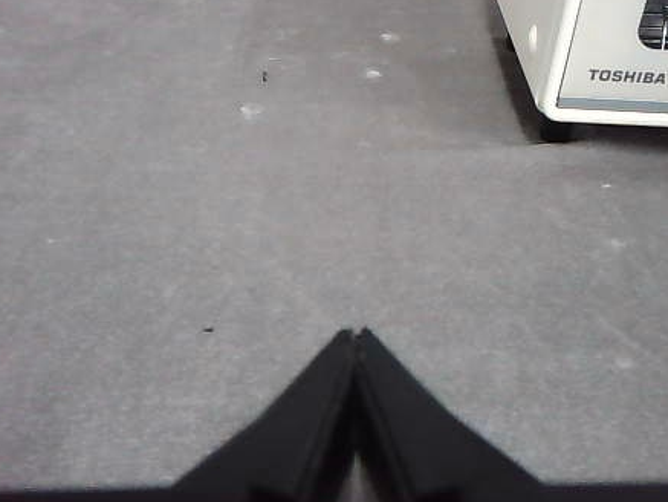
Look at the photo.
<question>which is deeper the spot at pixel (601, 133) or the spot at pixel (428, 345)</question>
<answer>spot at pixel (601, 133)</answer>
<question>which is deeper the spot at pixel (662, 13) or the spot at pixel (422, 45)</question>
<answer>spot at pixel (422, 45)</answer>
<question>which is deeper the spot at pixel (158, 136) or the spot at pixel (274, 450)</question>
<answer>spot at pixel (158, 136)</answer>
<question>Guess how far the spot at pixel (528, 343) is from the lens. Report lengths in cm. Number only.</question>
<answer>28.3</answer>
